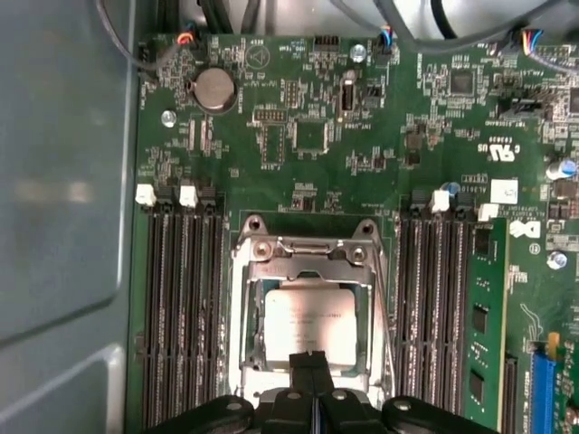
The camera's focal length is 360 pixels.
the motherboard located at (308, 136) range from camera (cm): 18
point (150, 347) depth value (cm): 18
distance point (557, 343) to the motherboard located at (308, 136) (cm): 15
range to point (499, 174) (cm): 18
estimated depth of point (557, 343) (cm): 16
point (250, 272) ↔ point (322, 108) distance (cm): 9
